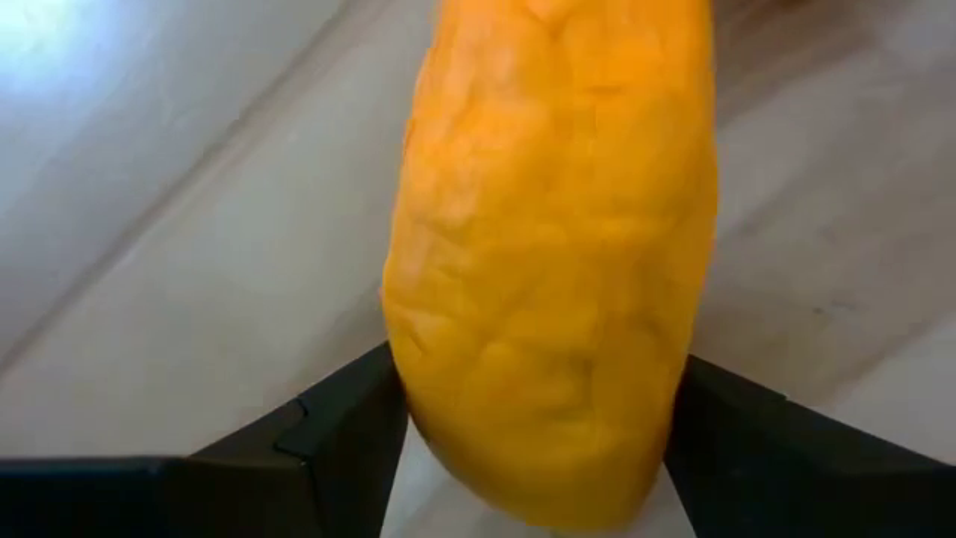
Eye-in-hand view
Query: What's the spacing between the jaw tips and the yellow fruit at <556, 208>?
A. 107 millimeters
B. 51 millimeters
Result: B.
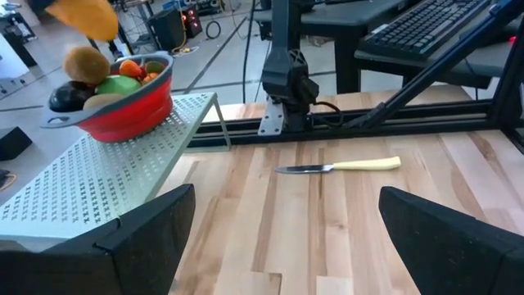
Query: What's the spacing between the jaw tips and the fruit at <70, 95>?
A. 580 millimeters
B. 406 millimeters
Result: B.
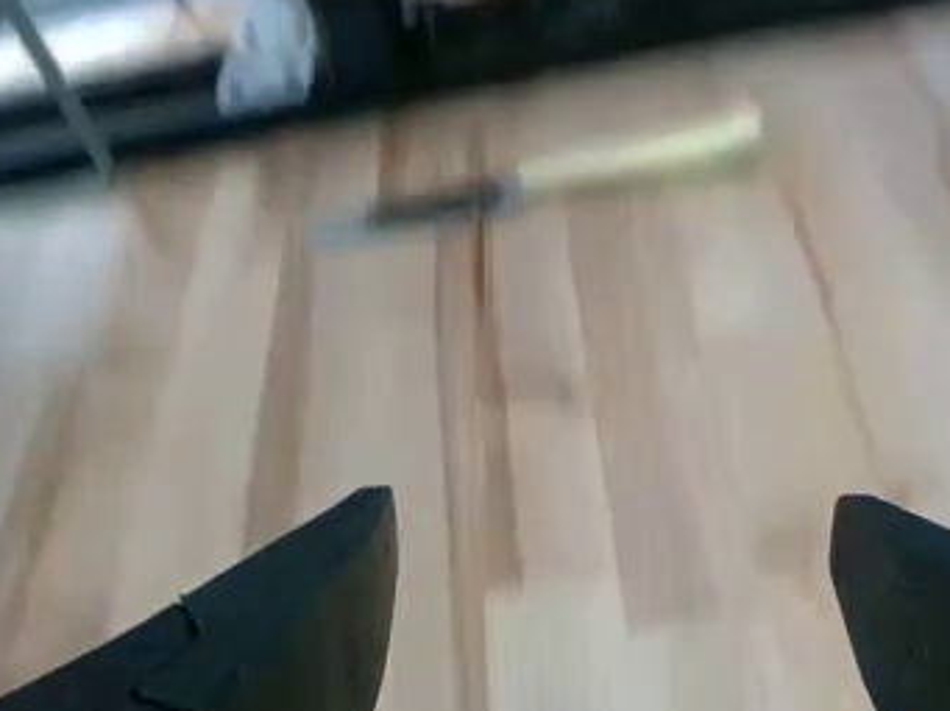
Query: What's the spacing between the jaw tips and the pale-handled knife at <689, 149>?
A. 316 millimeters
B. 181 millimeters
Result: A.
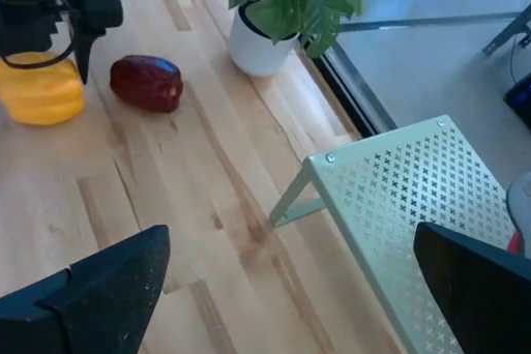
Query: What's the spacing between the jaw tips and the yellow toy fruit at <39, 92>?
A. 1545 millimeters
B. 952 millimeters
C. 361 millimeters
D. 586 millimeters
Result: C.
